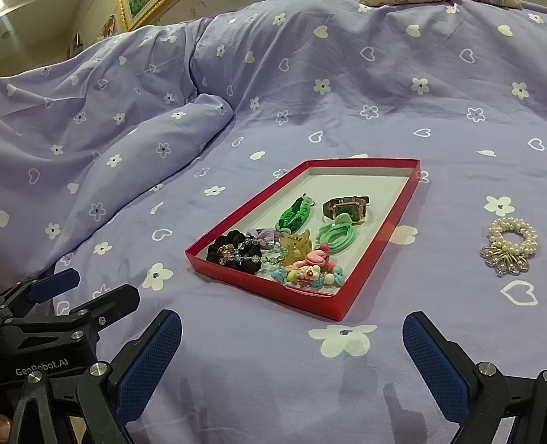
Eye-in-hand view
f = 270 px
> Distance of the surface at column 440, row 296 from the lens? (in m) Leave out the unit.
0.173
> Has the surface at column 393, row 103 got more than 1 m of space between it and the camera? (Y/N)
N
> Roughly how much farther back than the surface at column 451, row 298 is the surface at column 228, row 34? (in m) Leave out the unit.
0.548
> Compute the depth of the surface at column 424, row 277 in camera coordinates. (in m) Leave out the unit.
0.197
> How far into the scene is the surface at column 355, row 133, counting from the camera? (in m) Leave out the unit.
0.528
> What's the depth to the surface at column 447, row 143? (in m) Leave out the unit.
0.389
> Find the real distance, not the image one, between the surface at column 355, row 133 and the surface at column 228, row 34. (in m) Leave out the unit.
0.572
